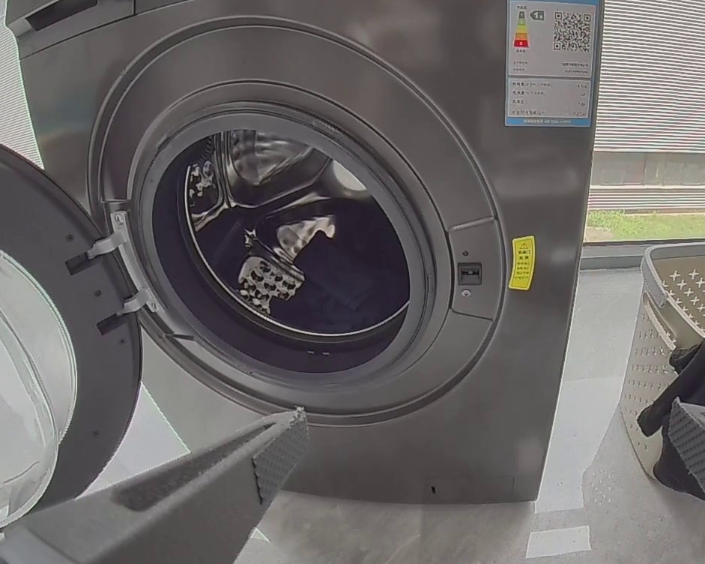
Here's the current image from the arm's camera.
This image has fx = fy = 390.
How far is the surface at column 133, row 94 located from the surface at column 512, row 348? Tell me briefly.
My estimate is 43.9 cm.

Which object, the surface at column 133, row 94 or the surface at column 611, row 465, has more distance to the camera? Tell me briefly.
The surface at column 611, row 465 is deeper.

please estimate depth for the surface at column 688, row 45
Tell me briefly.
66.0 cm or so.

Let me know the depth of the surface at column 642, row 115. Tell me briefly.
I'd say 81.3 cm.

